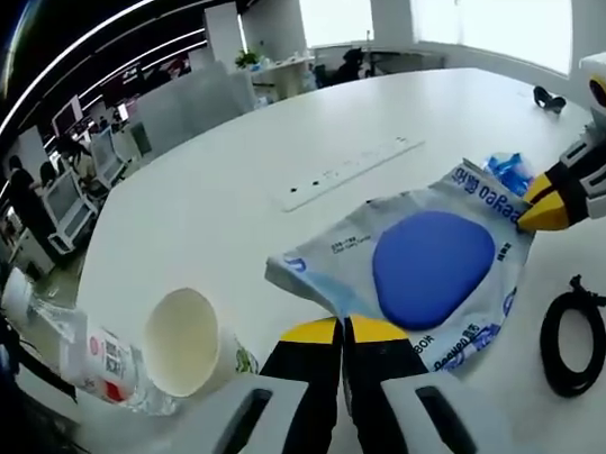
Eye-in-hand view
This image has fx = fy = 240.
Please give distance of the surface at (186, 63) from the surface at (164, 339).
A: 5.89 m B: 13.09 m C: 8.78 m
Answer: A
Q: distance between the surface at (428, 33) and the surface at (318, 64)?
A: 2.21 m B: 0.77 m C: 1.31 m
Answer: C
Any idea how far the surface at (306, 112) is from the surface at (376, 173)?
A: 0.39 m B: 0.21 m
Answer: A
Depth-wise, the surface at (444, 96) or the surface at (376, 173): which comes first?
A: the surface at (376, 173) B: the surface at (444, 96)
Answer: A
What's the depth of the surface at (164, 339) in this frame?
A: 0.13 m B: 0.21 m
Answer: A
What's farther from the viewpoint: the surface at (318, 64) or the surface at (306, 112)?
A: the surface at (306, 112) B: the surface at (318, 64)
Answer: B
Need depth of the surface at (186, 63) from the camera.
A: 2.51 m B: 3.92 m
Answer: B
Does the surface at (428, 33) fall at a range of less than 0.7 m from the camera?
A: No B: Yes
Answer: A
